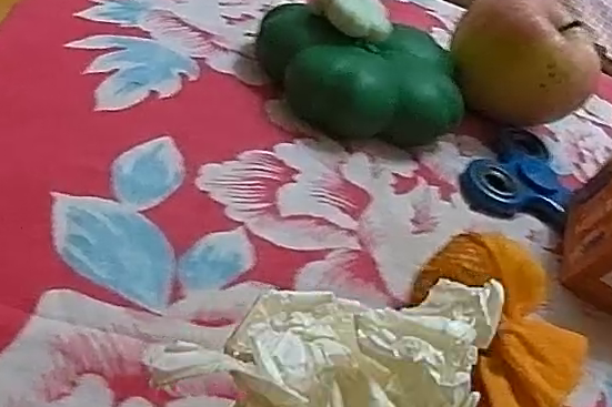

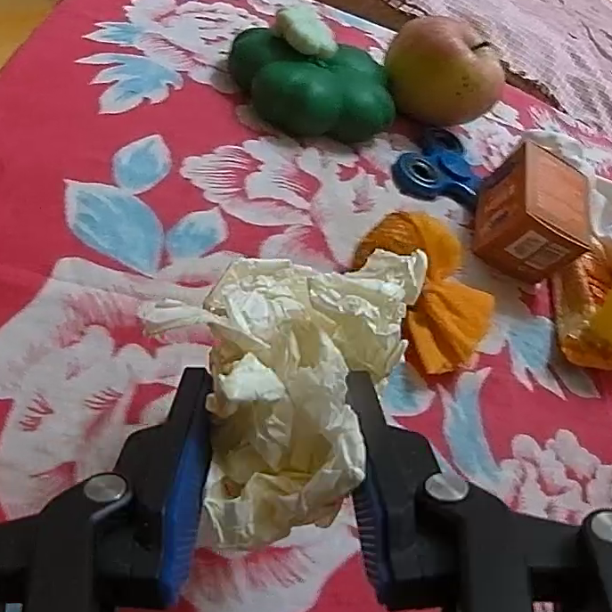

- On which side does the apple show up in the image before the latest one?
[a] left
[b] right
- [b] right
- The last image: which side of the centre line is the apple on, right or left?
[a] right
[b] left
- [a] right
